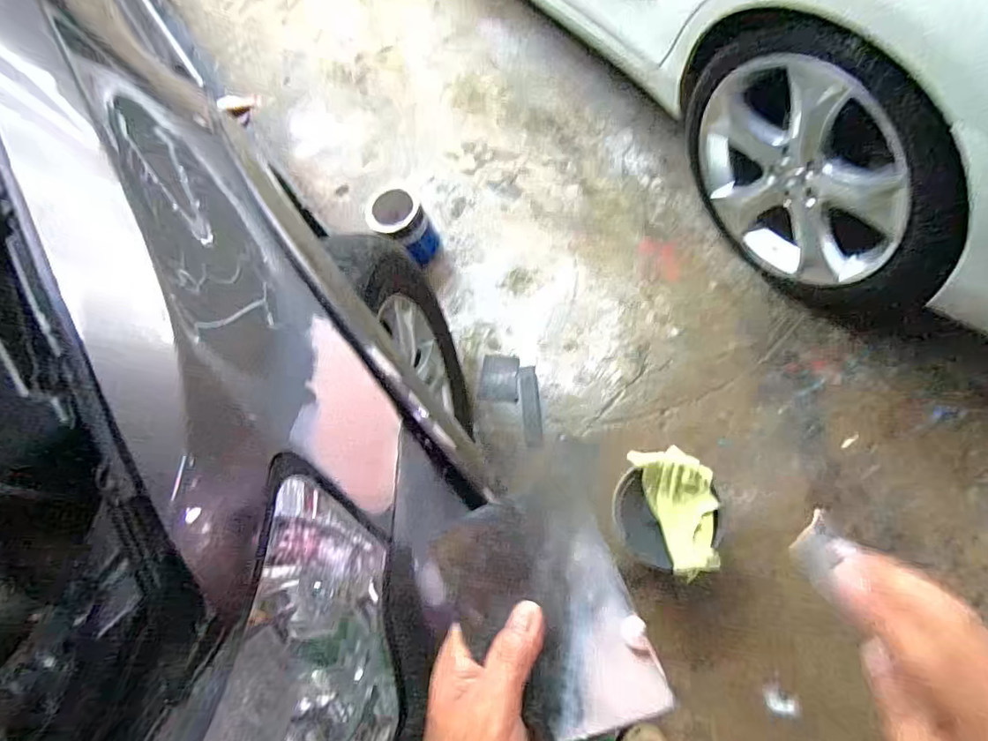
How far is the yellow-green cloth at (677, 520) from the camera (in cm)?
108.5
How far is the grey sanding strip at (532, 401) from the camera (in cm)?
142.8
